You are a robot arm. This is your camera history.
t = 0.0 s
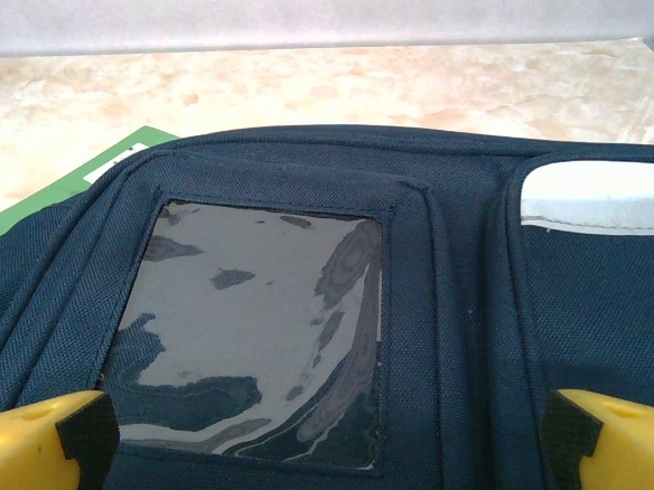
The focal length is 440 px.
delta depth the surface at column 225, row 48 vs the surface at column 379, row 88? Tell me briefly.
The surface at column 225, row 48 sits 9.3cm further back.
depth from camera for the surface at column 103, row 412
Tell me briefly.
About 9.0cm.
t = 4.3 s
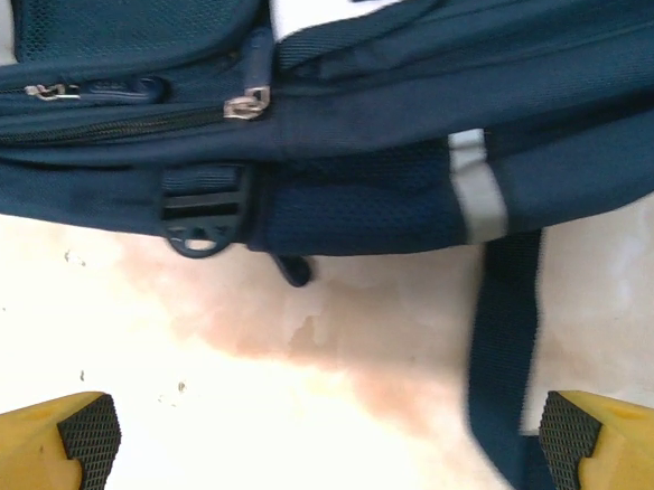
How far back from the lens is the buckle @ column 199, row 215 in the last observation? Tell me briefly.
16.5cm or so.
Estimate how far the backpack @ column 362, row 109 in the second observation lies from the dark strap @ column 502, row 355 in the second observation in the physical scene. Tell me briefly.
Roughly 10.8cm.
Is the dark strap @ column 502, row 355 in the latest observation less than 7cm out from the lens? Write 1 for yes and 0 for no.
0
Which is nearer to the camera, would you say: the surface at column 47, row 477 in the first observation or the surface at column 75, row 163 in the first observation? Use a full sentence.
The surface at column 47, row 477 in the first observation is the nearer one.
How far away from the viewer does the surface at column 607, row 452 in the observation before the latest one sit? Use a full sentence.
The camera is 7.4cm from the surface at column 607, row 452 in the observation before the latest one.
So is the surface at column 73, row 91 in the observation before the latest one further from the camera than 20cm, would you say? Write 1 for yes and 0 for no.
1
